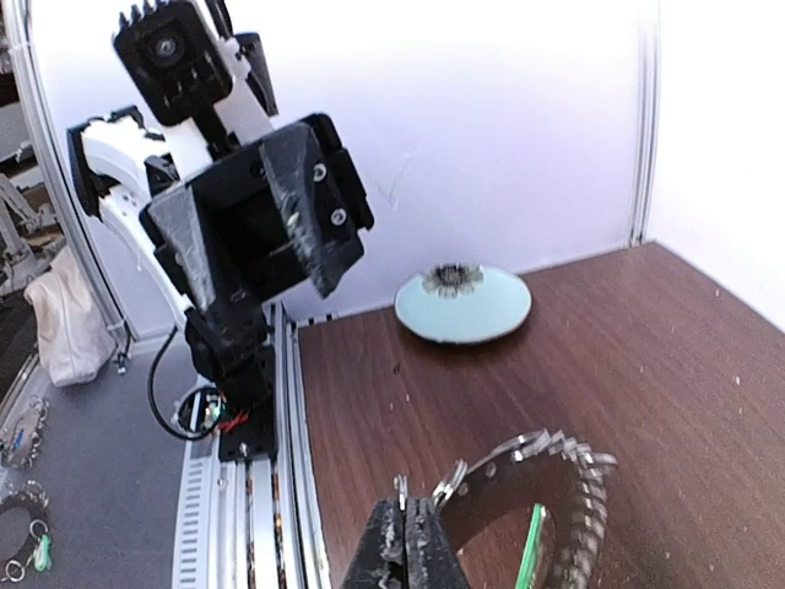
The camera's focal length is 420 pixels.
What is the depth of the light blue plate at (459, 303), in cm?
60.7
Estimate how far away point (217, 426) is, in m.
0.456
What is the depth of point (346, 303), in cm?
69.7
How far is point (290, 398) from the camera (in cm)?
49.5
